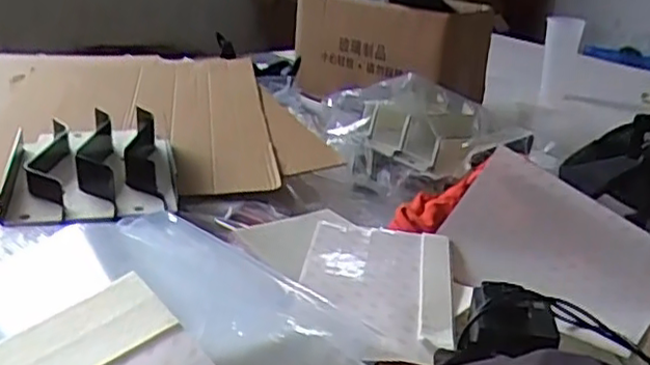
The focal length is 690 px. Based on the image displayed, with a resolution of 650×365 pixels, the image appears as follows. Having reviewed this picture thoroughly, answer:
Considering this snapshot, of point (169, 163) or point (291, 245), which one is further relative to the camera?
point (169, 163)

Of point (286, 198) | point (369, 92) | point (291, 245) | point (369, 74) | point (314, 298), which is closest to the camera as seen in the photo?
point (314, 298)

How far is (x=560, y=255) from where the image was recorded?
0.776 metres

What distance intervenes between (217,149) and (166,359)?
446mm

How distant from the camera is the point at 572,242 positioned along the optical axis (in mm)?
784

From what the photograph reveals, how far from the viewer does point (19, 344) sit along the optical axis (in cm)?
54.9

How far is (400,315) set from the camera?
657 millimetres

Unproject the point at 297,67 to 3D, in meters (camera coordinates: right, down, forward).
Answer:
(-0.056, -0.233, 1.408)

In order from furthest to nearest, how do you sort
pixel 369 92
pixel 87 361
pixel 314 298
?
pixel 369 92 → pixel 314 298 → pixel 87 361

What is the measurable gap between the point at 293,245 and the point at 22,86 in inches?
24.96

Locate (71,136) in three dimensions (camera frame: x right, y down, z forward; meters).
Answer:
(-0.341, -0.062, 0.931)

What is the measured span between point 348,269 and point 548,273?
0.745ft

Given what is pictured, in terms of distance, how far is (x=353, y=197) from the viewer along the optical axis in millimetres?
966

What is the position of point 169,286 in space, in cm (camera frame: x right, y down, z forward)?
(-14.0, 9.4, 62.6)

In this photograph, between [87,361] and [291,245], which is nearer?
[87,361]

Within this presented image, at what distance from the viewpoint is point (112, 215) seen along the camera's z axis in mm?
767

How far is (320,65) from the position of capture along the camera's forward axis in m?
1.371

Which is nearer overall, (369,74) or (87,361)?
(87,361)

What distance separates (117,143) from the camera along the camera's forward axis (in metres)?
0.916

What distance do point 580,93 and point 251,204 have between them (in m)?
1.376

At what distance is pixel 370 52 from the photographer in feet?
4.155

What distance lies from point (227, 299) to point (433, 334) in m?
0.189

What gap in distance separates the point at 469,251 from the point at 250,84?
52.5 cm
